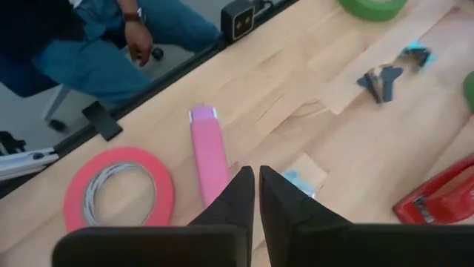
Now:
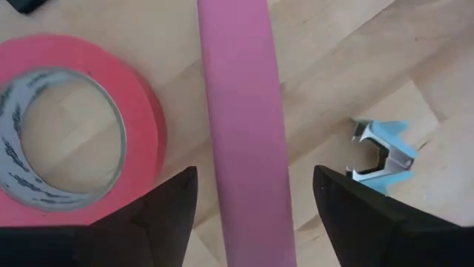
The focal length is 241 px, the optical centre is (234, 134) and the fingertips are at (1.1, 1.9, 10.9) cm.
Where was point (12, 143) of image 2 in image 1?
[91, 204]
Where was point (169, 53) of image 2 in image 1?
[176, 153]
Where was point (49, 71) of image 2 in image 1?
[120, 164]
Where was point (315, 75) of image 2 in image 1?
[253, 155]
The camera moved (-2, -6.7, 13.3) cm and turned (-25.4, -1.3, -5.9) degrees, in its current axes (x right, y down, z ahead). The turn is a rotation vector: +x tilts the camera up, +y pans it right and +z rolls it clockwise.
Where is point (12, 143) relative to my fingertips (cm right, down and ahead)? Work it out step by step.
Same point in image 1: (91, 204)
Lens distortion: small
With the camera's turn undone = (91, 204) rotated by (25.4, 1.3, 5.9) degrees = (100, 81)
Disparity in x = 100 - 12 = 88 px
Pixels from centre = 100 - 234 = -134 px
Depth = (focal length * move right - pixels from centre * move ahead) / disparity = (241 * (-2) - (-134) * 13.3) / 88 = (-482 - (-1782.2)) / 88 = 1300.2 / 88 = 14.8 cm
Right of the camera ~ -13.8 cm
Down from the camera ~ 0.5 cm
From the fingertips = (right, down, depth) - fingertips = (-13.8, 0.5, 14.8) - (1.1, 1.9, 10.9) = (-14.9, -1.4, 3.9) cm
Is that point where the fingertips would close? no
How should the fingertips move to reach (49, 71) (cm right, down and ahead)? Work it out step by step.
Same point in image 1: (120, 164)
Lens distortion: small
With the camera's turn undone = (120, 164) rotated by (25.4, 1.3, 5.9) degrees = (124, 42)
Disparity in x = 124 - 49 = 75 px
Pixels from centre = 124 - 234 = -110 px
Depth = (focal length * move right - pixels from centre * move ahead) / disparity = (241 * (-2) - (-110) * 13.3) / 75 = (-482 - (-1463)) / 75 = 981 / 75 = 13.1 cm
Right of the camera ~ -10.2 cm
Down from the camera ~ -3.5 cm
From the fingertips = (right, down, depth) - fingertips = (-10.2, -3.5, 13.1) - (1.1, 1.9, 10.9) = (-11.3, -5.4, 2.2) cm
Is that point where the fingertips would close? no
